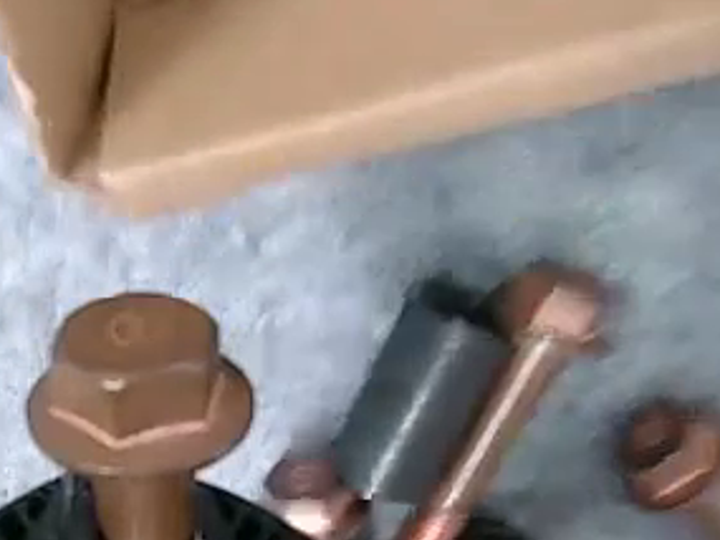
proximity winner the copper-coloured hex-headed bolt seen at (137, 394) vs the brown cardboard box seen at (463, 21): The copper-coloured hex-headed bolt
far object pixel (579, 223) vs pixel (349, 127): Pixel (579, 223)
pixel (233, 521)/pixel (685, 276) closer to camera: Pixel (233, 521)
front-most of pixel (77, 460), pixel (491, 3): Pixel (77, 460)
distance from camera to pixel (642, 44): 13 centimetres
